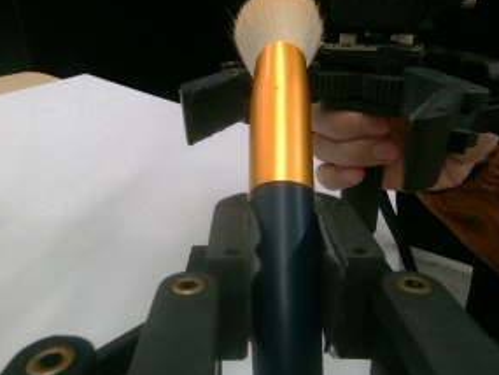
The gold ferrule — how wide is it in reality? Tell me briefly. Looks like 1.4 centimeters.
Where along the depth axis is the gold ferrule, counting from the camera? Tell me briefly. About 8.5 centimeters from the camera.
